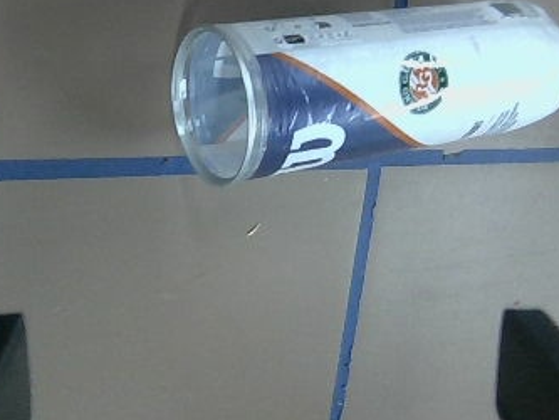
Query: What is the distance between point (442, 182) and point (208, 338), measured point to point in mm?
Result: 180 millimetres
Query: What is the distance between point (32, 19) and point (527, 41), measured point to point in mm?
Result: 251 millimetres
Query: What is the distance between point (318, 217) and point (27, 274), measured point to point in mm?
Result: 171 millimetres
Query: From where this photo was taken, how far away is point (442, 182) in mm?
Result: 511 millimetres
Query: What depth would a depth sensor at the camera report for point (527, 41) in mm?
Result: 415 millimetres
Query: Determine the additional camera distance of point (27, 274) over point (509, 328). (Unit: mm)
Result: 229 millimetres
